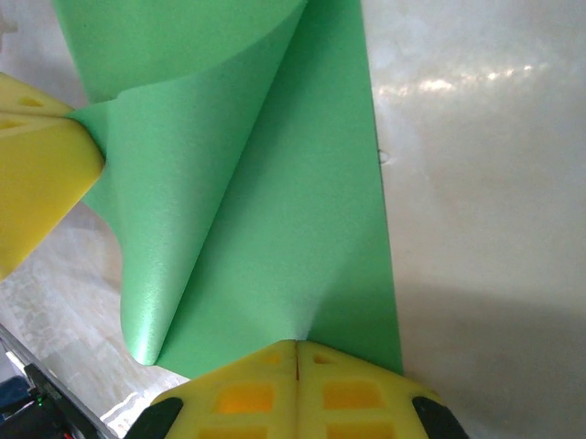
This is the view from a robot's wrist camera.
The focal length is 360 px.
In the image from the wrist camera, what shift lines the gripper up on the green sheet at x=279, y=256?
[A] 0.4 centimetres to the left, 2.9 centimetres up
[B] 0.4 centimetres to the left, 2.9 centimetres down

[A]

